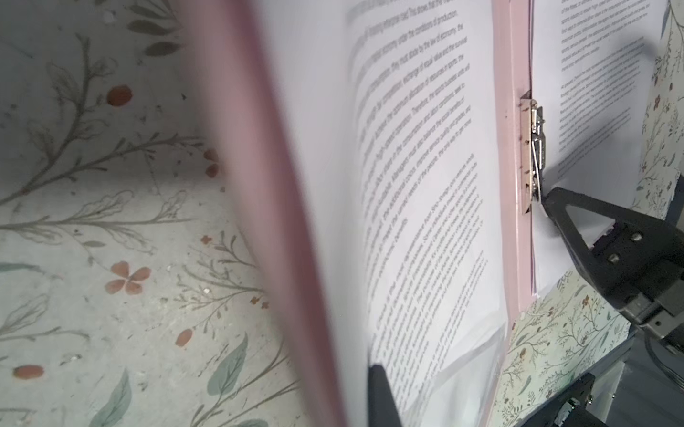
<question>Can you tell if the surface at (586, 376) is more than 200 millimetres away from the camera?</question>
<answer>Yes.</answer>
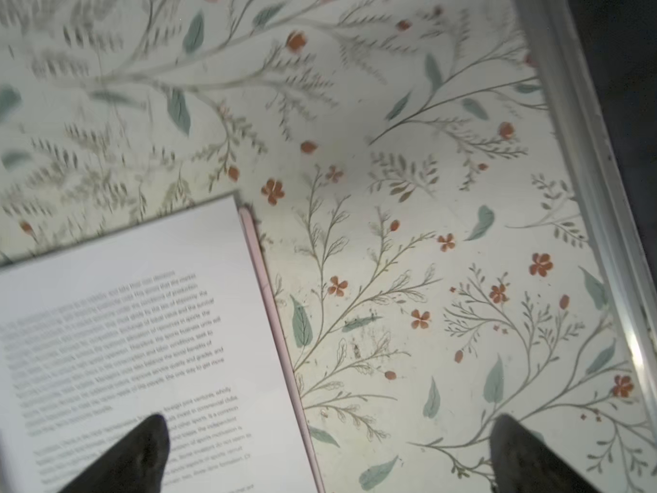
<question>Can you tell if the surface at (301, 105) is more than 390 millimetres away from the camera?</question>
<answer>No.</answer>
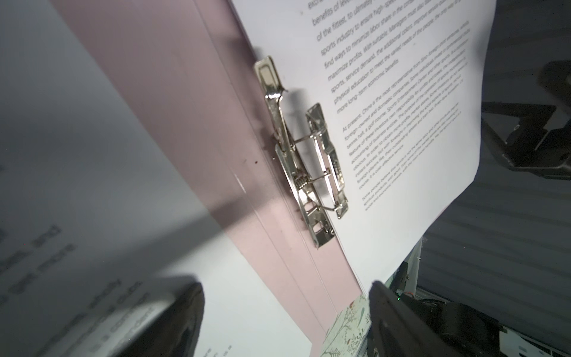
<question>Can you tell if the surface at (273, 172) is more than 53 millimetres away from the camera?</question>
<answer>Yes.</answer>
